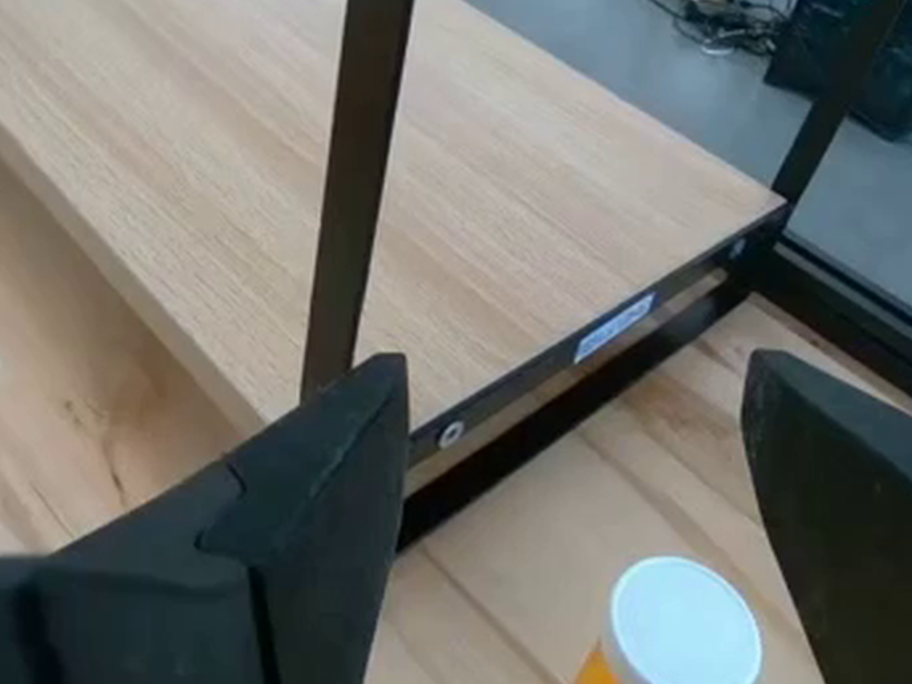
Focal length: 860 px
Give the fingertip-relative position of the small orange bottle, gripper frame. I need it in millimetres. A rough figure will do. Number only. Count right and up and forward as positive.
[19, -60, 14]
